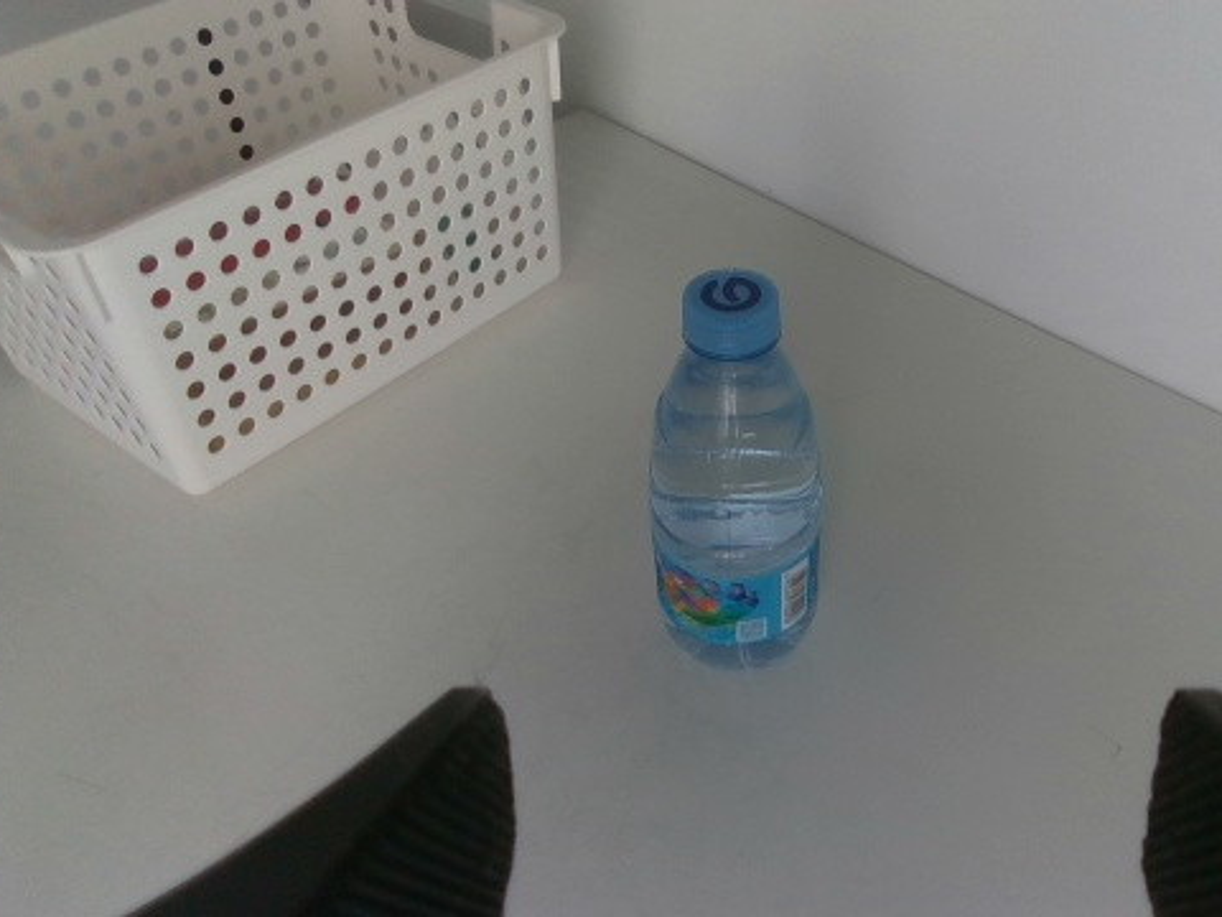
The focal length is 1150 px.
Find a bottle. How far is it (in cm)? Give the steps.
Location: (734, 431)
Endpoints: (653, 468), (818, 468)
Size in the image = 818 − 653 = 165 px
True size ≈ 5.9 cm
Depth = focal length × true size / size in the image = 1150 × 5.9 / 165 = 41.1 cm
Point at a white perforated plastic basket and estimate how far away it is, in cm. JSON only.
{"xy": [258, 174], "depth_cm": 47.2}
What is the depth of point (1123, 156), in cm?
55.8
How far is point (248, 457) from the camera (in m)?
0.546
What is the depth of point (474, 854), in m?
0.105
